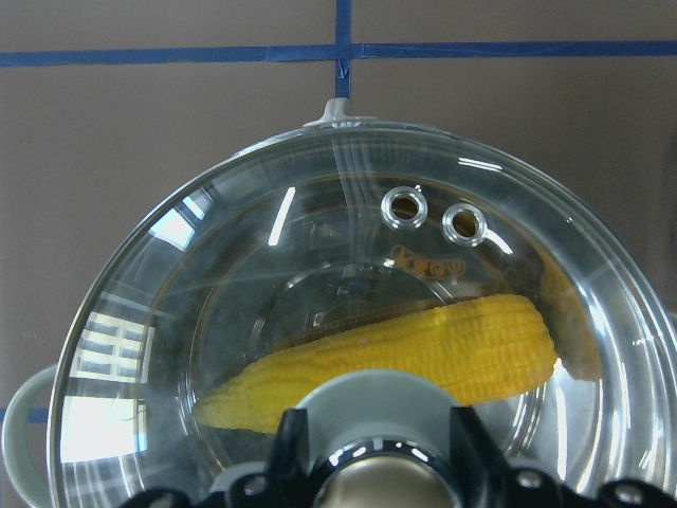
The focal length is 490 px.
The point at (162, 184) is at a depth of thirty-two centimetres.
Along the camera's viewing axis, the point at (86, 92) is thirty-two centimetres out.
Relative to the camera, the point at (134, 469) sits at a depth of twenty-one centimetres.
